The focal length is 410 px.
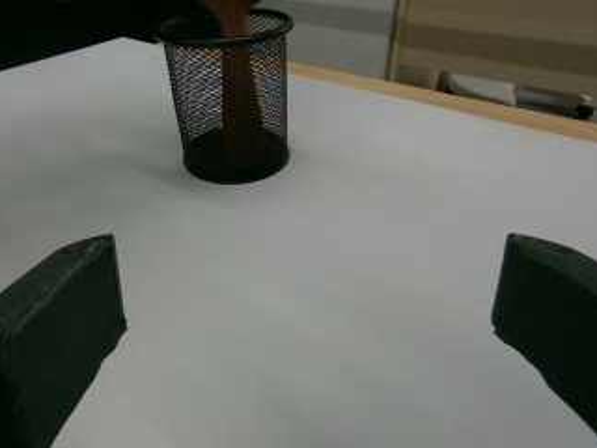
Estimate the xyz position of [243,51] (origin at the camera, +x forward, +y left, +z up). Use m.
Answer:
(0.240, 0.033, 0.103)

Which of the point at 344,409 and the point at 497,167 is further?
the point at 497,167

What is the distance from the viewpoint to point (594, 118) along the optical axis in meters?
1.77

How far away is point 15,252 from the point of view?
0.747 feet

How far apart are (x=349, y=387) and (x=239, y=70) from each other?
18.9 cm

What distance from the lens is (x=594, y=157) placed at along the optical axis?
1.055 ft

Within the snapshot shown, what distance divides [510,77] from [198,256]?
1.37 metres

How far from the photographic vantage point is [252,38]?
0.23 metres

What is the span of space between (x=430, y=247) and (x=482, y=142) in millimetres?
150

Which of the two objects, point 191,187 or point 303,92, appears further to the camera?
point 303,92

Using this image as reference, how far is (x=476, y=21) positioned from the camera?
49.70 inches

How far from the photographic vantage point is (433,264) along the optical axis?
0.23 metres

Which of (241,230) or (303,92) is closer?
(241,230)

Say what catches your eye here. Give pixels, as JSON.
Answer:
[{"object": "mesh cup", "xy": [237, 92]}]

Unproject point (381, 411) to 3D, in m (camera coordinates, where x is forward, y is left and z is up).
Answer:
(0.161, -0.032, -0.074)

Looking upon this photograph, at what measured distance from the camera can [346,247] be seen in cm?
23.8

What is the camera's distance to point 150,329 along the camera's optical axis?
189mm

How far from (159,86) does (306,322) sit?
1.169 feet
